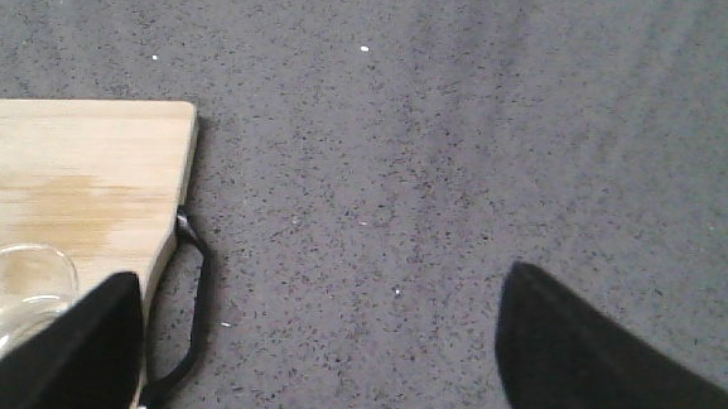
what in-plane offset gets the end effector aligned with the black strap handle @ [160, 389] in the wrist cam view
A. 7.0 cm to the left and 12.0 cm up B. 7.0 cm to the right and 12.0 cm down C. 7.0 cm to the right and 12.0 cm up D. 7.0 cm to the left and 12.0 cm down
D.
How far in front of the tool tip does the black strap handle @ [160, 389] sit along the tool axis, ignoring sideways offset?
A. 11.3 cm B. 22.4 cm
A.
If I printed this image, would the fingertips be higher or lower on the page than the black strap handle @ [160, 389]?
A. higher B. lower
A.
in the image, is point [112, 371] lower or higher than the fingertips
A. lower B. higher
A.
